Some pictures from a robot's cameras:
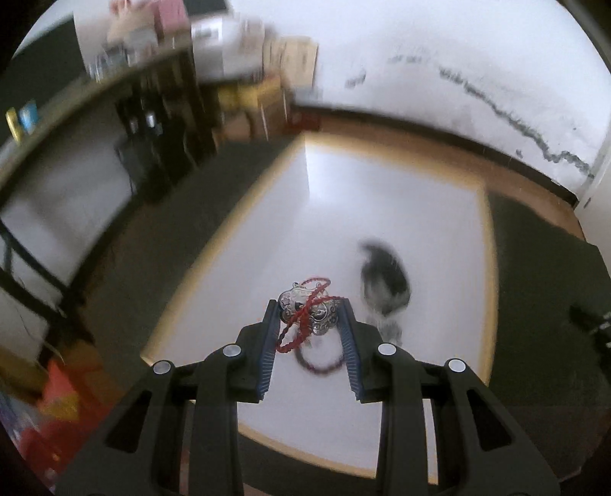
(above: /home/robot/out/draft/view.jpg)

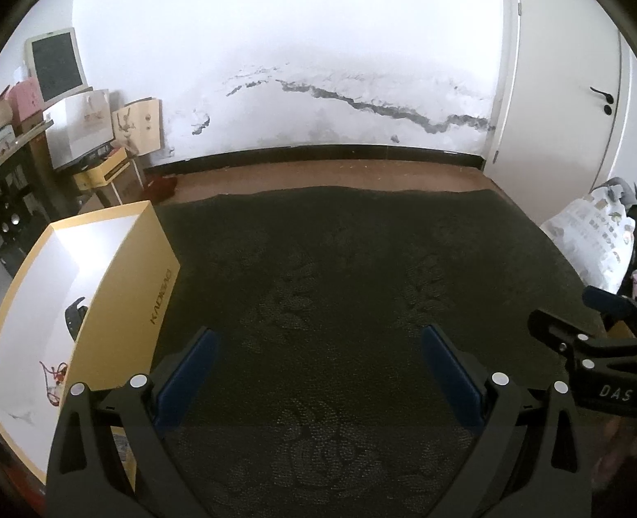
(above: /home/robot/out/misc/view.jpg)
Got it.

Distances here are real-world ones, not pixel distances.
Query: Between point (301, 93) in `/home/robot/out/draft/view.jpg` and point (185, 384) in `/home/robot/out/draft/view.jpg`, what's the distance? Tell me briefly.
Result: Looks like 177.8 cm.
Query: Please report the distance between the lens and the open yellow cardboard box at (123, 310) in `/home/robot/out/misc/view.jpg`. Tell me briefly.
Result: I'd say 17.6 cm.
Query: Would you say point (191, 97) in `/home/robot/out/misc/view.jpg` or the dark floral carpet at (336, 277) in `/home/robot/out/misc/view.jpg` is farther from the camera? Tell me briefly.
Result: That's point (191, 97) in `/home/robot/out/misc/view.jpg`.
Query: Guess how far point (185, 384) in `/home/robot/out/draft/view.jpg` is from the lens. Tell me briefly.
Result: The camera is 6.2 cm from point (185, 384) in `/home/robot/out/draft/view.jpg`.
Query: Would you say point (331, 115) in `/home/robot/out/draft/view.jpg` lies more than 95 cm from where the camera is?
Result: yes
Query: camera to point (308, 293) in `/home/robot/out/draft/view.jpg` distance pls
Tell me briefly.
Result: Maybe 12.3 cm.
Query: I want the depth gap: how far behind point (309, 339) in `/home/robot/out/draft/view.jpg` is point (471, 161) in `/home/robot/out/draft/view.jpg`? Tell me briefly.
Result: 93.0 cm farther.
